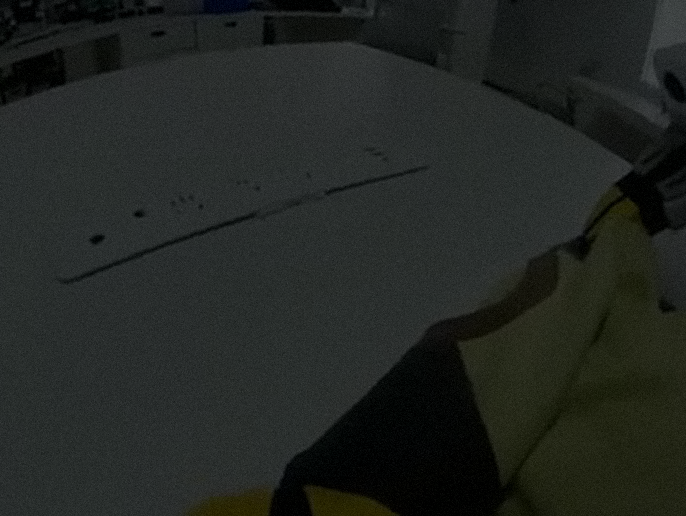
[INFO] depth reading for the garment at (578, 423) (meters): 0.117
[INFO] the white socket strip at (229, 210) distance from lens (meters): 0.251
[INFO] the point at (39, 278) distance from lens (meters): 0.184
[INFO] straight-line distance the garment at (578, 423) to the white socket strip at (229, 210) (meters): 0.221
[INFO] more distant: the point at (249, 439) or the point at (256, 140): point at (256, 140)
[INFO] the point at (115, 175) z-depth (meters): 0.282
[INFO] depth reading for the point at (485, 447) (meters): 0.122
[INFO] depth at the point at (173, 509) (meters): 0.109
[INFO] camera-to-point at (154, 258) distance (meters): 0.209
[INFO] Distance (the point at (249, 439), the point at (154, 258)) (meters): 0.122
